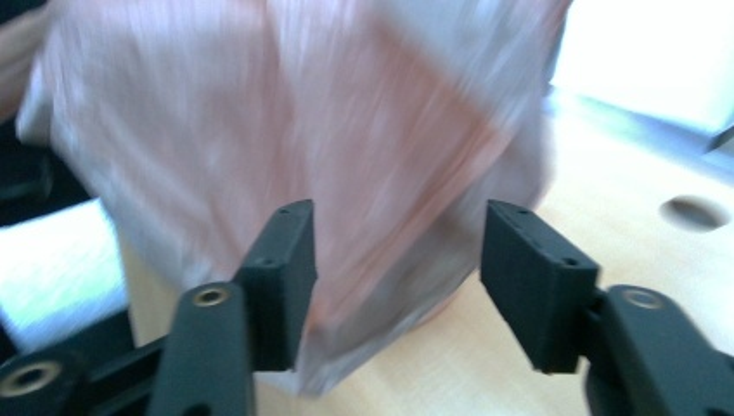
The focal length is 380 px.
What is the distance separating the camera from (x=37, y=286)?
124.4 cm

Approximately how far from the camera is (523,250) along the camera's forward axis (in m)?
0.081

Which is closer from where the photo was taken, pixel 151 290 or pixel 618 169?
pixel 151 290

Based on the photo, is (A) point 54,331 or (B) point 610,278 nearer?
(B) point 610,278

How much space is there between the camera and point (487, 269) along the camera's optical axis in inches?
3.90

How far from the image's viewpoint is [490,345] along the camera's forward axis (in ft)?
0.973

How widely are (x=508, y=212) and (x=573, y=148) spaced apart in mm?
471

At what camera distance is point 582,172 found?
0.452 m

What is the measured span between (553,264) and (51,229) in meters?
1.877

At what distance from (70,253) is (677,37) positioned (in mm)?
2369

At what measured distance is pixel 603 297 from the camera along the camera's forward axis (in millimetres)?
68

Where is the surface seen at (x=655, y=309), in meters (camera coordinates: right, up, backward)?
(0.049, -0.017, -0.063)

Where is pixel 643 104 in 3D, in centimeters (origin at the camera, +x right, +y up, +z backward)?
(117.8, 43.6, -158.9)

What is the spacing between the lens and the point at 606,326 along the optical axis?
0.064 meters

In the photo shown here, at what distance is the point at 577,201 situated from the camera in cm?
41.4

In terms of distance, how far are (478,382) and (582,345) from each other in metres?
0.232

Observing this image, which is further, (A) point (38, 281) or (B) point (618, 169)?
(A) point (38, 281)
